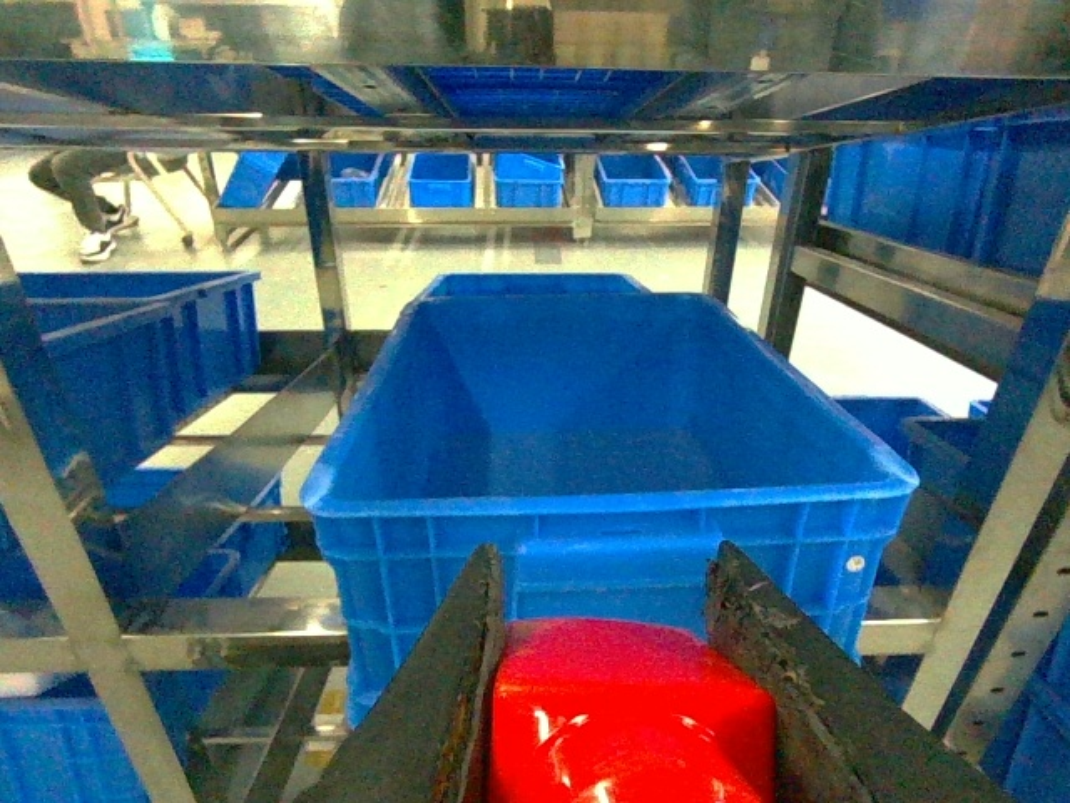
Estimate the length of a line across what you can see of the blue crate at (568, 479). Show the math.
True size ≈ 32.7 cm
Edge pixels: (305, 504), (891, 450)
Apparent size = √((891 - 305)² + (504 - 450)²) = 588 px
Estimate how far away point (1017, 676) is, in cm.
58.6
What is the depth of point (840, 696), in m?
0.07
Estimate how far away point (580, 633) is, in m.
0.09
